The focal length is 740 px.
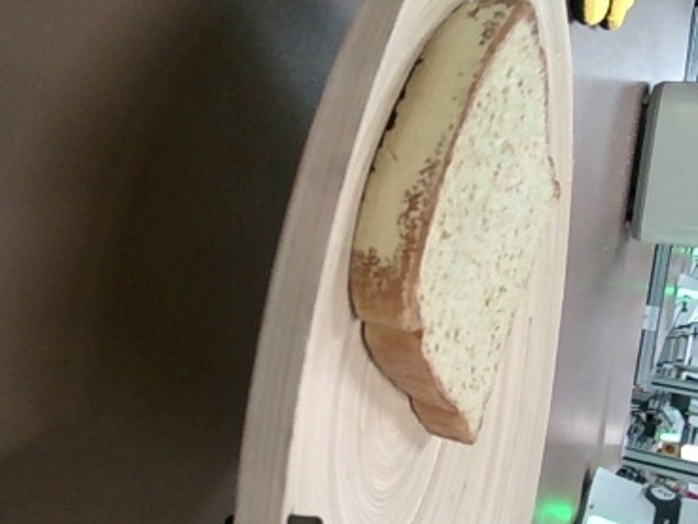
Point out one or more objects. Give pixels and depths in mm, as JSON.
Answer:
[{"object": "toast", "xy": [460, 209], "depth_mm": 188}, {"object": "plate", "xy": [422, 511], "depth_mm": 265}]

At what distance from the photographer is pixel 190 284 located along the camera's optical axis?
218 mm

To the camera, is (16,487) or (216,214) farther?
(216,214)

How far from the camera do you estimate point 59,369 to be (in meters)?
0.176

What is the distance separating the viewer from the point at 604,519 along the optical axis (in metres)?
1.186

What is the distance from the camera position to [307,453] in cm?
17.4

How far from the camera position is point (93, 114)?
0.178 m

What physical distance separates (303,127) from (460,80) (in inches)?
3.86

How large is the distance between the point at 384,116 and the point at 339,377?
0.066 metres

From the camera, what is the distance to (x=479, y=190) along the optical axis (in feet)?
0.651

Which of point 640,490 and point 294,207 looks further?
point 640,490

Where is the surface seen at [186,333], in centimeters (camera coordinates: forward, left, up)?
(21.9, 4.9, -2.2)

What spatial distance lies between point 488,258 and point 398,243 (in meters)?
0.060

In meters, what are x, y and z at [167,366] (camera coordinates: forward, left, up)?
(0.213, 0.054, -0.031)

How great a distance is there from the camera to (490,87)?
0.186 meters

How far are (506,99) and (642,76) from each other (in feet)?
3.290

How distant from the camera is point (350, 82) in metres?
0.130
